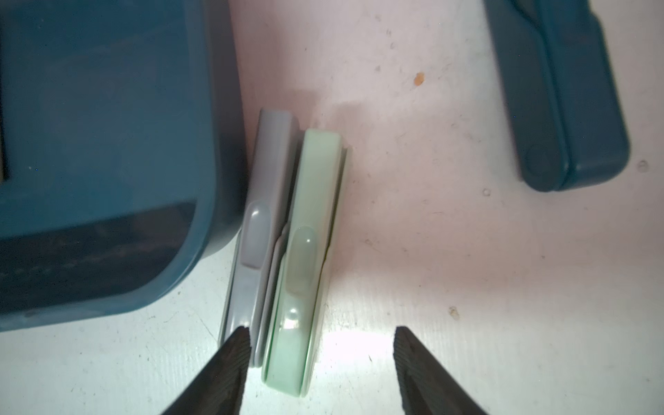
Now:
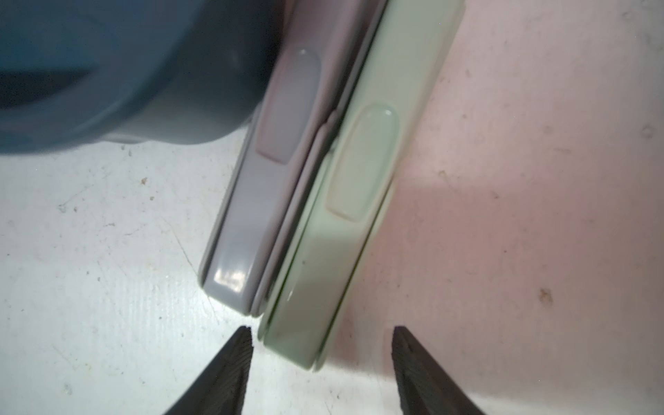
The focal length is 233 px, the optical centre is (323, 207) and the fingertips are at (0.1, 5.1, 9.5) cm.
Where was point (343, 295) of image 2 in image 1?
[308, 343]
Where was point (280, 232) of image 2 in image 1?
[264, 308]
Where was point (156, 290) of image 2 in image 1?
[190, 360]
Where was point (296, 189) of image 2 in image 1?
[268, 280]
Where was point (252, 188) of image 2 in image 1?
[242, 286]
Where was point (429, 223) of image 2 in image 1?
[366, 275]
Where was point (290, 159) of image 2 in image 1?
[262, 264]
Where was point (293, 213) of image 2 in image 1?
[270, 295]
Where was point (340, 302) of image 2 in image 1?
[307, 348]
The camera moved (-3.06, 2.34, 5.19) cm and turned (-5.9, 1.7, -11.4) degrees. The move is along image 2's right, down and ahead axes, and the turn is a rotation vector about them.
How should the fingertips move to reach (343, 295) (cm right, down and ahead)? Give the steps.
Match in image 1: (308, 343)
Lens distortion: small
With the camera's turn undone = (308, 343) rotated by (5.9, -1.7, 11.4) degrees = (279, 307)
Disparity in x = 279 − 343 = -64 px
Pixels from centre = 279 − 323 = -44 px
Depth = (focal length × move right − pixels from centre × move ahead) ÷ disparity = (233 × (-3.06) − (-44) × 5.19) ÷ (-64) = (-712.98 − (-228.36)) ÷ (-64) = -484.62 ÷ (-64) = 7.6 cm
Right of the camera ≈ 0.7 cm
Down from the camera ≈ 2.7 cm
From the fingertips = (right, down, depth) − fingertips = (0.7, 2.7, 7.6) − (0.1, 5.1, 9.5) = (0.6, -2.4, -1.9) cm
Between the fingers? no
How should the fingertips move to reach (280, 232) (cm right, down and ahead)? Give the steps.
Match in image 1: (264, 308)
Lens distortion: small
With the camera's turn undone = (264, 308) rotated by (5.9, -1.7, 11.4) degrees = (243, 268)
Disparity in x = 243 − 280 = -37 px
Pixels from centre = 243 − 323 = -80 px
Depth = (focal length × move right − pixels from centre × move ahead) ÷ disparity = (233 × (-3.06) − (-80) × 5.19) ÷ (-37) = (-712.98 − (-415.2)) ÷ (-37) = -297.78 ÷ (-37) = 8.0 cm
Right of the camera = (x − centre x) × depth ÷ focal length = (280 − 323) × 8.0 ÷ 233 = -1.5 cm
Down from the camera = (y − centre y) × depth ÷ focal length = (232 − 207) × 8.0 ÷ 233 = 0.9 cm
From the fingertips = (right, down, depth) − fingertips = (-1.5, 0.9, 8.0) − (0.1, 5.1, 9.5) = (-1.6, -4.2, -1.5) cm
Between the fingers? no
